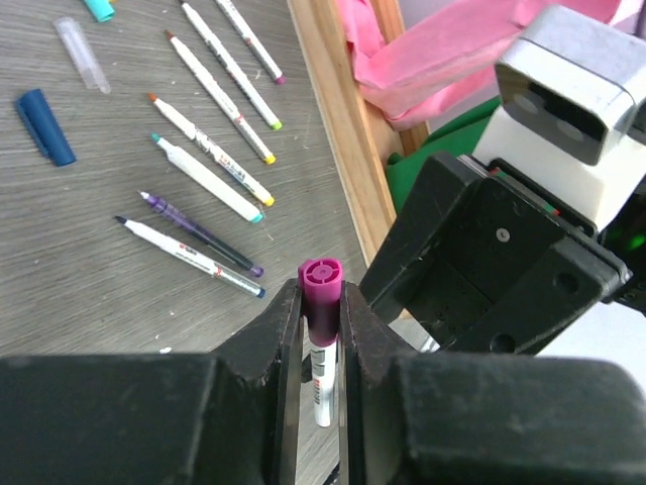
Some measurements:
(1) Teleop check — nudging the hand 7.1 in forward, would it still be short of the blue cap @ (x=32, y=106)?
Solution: no
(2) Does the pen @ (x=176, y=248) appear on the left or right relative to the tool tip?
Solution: left
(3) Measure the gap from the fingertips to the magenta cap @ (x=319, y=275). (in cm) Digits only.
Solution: 2.9
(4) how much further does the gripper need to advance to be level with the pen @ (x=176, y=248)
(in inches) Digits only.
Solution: 3.5
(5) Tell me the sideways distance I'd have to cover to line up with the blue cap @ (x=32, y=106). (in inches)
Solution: left: 6.2
